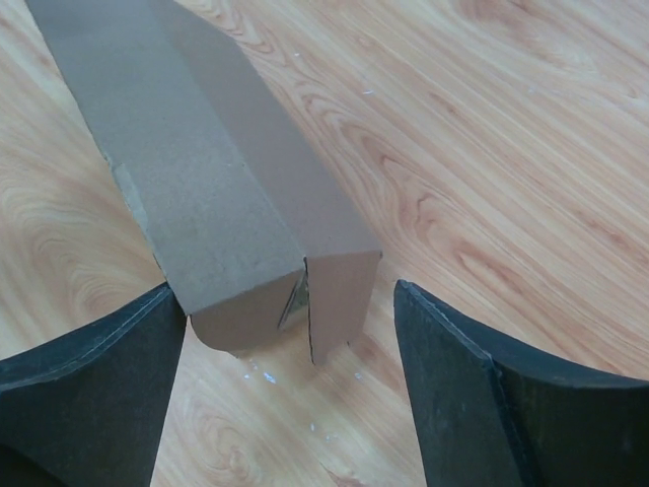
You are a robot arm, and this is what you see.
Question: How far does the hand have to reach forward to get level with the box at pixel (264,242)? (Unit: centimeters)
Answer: 1.2 cm

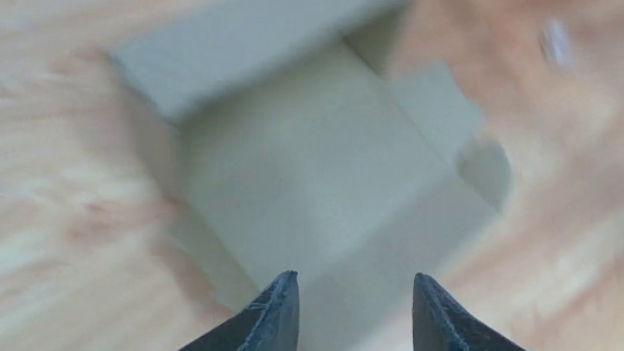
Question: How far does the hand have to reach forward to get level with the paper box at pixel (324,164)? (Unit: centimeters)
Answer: 17.3 cm

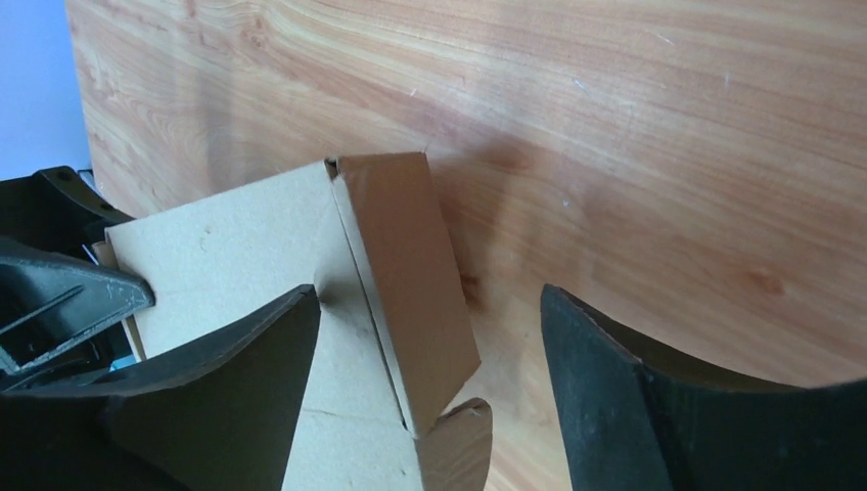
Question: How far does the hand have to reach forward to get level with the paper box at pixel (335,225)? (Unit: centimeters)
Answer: 1.1 cm

